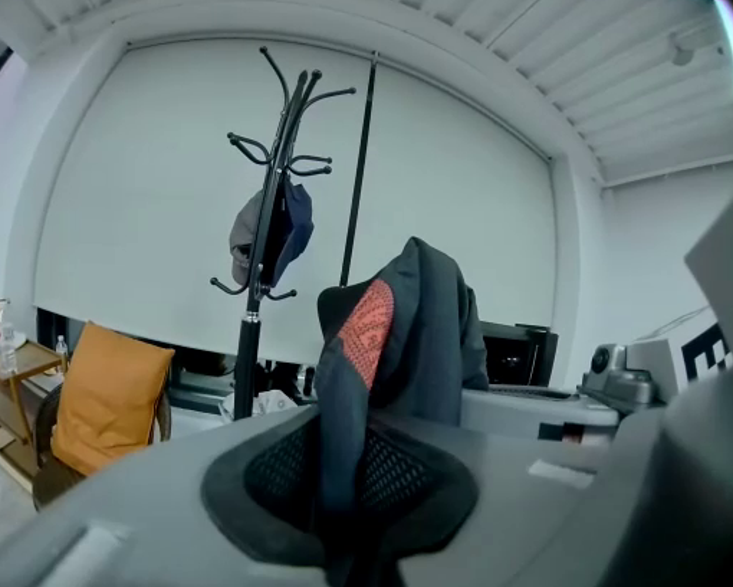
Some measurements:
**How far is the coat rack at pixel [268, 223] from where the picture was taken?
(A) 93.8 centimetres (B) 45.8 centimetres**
B

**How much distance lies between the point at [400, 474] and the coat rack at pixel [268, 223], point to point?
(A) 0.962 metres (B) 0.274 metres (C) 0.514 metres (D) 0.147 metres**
C

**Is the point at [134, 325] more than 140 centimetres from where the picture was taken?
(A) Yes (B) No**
B

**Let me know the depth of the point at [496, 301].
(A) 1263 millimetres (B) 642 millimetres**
A

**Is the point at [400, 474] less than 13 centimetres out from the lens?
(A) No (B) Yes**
B

